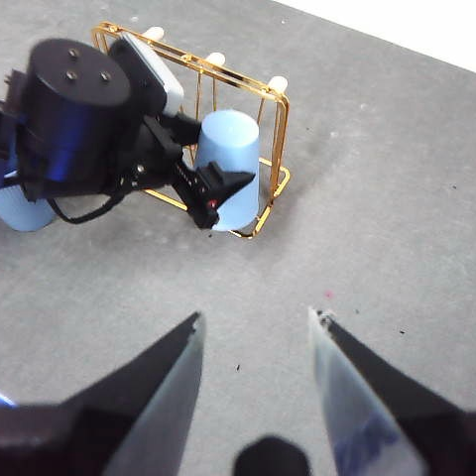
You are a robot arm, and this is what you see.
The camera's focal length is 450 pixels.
What distance along the pointing axis separates the jaws from the pale blue cup near <228, 139>? Answer: Roughly 31.2 centimeters.
Does the ray from the fingers go within 2 centimeters of the pale blue cup near <228, 139>? Answer: No.
